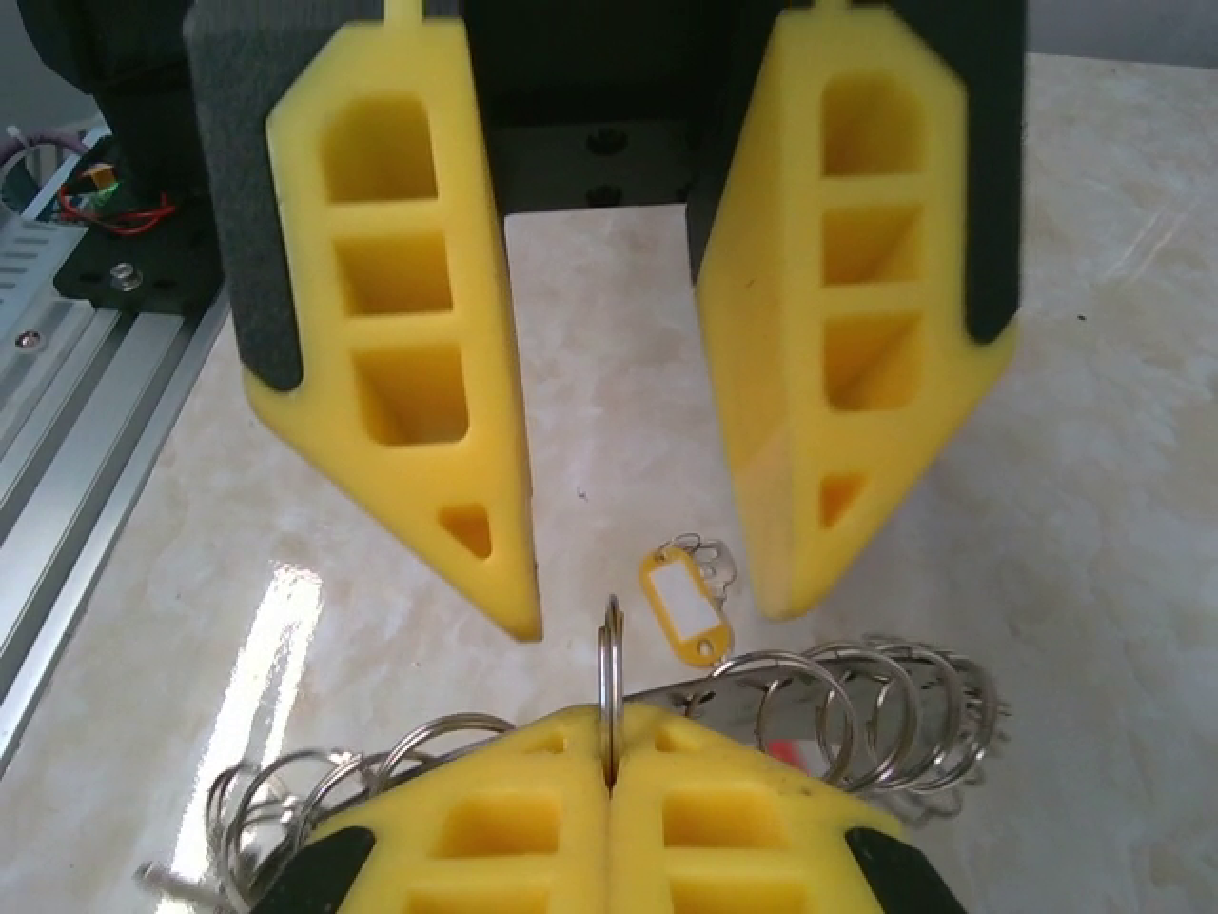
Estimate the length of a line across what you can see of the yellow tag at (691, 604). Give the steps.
Actual span ≈ 2.2 cm
Edge pixels: (659, 621), (710, 594)
Apparent span = √((710 - 659)² + (621 - 594)²) = 58 px
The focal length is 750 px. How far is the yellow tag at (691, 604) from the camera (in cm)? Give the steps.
Depth = focal length × actual span / apparent span = 750 × 2.2 / 58 = 28.4 cm
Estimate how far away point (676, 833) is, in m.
0.072
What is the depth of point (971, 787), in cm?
25.3
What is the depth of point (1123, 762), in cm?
26.2
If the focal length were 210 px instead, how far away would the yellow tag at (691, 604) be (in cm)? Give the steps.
Depth = focal length × actual span / apparent span = 210 × 2.2 / 58 = 8.0 cm
